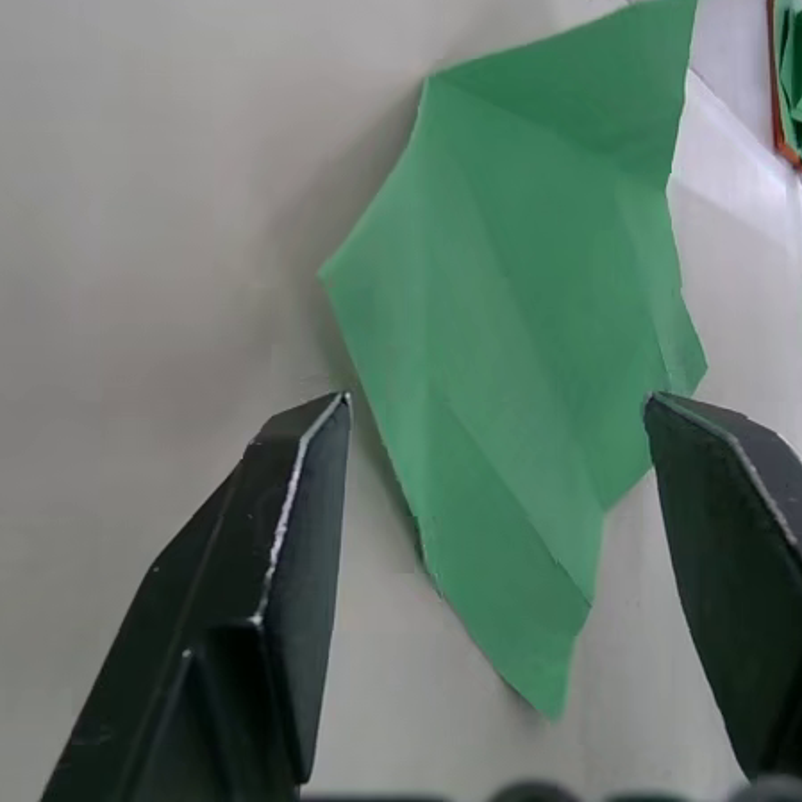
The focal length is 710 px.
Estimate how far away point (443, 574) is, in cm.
15.3
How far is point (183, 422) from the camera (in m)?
0.109
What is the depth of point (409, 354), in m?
0.145
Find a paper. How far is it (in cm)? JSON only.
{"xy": [504, 283], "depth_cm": 17.9}
